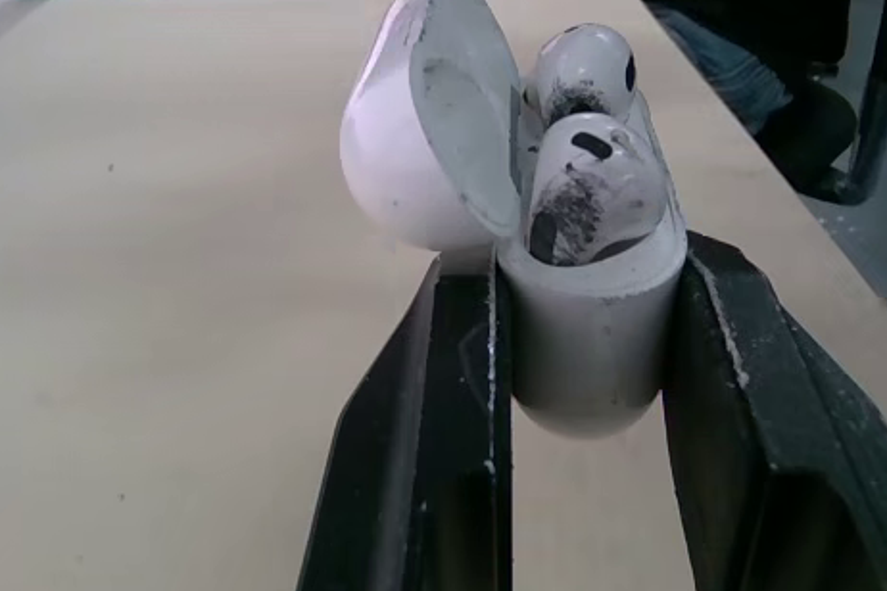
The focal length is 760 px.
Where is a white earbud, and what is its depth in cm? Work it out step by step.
Position in the image: (601, 185)
Endpoints: (535, 184), (666, 201)
Size in the image = √((666 − 535)² + (201 − 184)²) = 132 px
True size ≈ 1.3 cm
Depth = focal length × true size ÷ size in the image = 760 × 1.3 ÷ 132 = 7.5 cm
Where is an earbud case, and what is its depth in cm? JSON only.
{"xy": [438, 137], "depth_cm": 6.9}
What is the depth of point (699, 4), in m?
0.896
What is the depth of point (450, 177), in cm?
6.8
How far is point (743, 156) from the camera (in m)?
0.313
